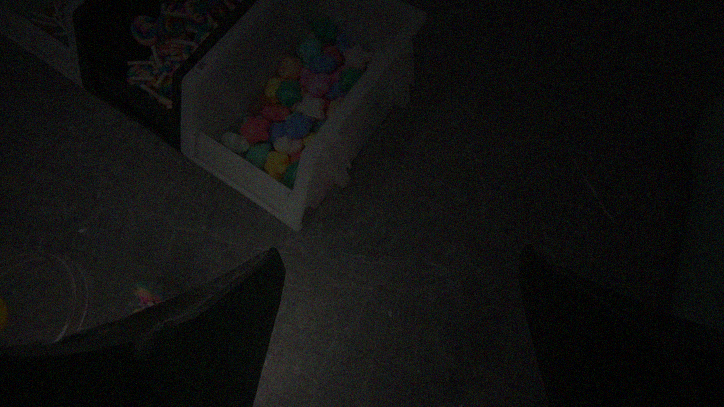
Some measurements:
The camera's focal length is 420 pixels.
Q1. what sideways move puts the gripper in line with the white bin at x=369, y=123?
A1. Left: 2.7 centimetres.

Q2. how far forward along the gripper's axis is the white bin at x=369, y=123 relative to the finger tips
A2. Approx. 18.8 centimetres.

